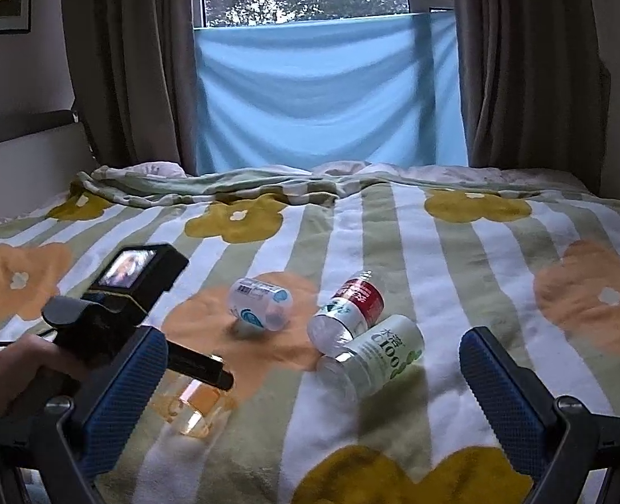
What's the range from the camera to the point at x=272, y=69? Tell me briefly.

The point at x=272, y=69 sits 113.6 cm from the camera.

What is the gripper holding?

The gripper isn't holding anything; its jaws are open.

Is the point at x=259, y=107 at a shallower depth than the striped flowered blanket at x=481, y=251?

No.

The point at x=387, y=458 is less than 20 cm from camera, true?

No.

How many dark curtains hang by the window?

Two

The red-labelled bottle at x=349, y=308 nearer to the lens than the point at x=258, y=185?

Yes.

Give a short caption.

Plastic bottles on a striped, flowered bed

